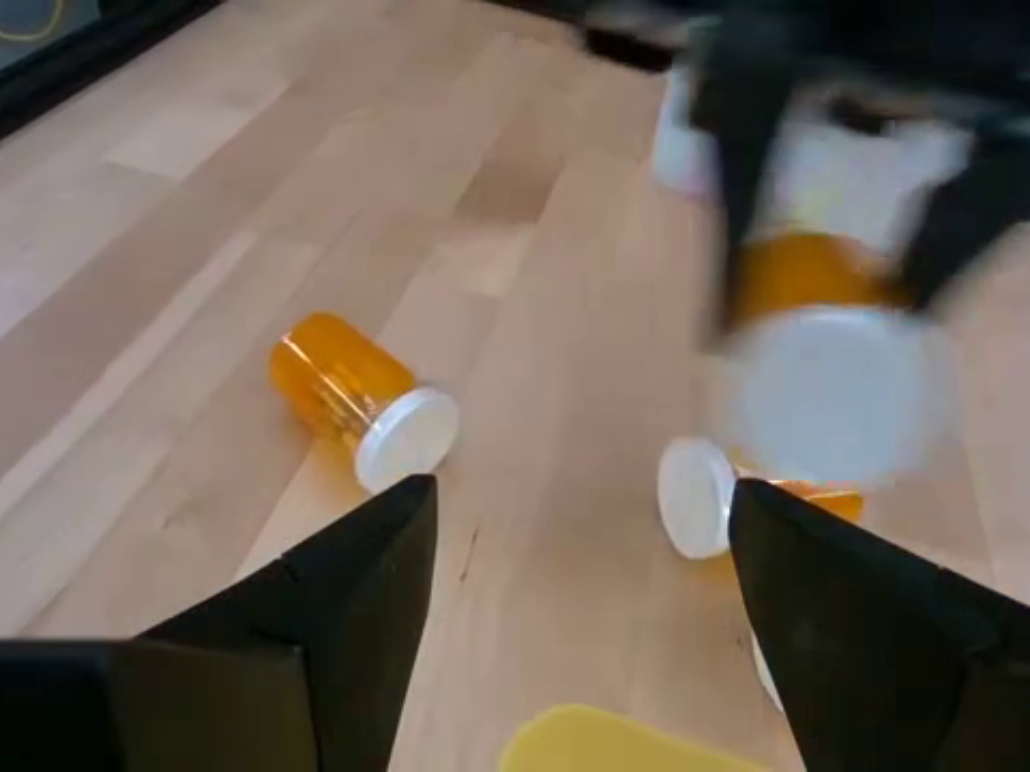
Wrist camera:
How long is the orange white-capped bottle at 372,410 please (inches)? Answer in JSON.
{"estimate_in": 3.1}
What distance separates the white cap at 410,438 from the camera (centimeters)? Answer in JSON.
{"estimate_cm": 25.5}
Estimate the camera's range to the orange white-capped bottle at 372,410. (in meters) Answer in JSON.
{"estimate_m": 0.252}
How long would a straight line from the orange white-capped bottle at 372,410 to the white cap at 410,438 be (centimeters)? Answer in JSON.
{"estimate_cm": 1.7}
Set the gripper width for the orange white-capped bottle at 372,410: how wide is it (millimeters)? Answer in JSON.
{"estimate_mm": 41}
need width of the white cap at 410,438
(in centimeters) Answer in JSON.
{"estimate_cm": 4.5}
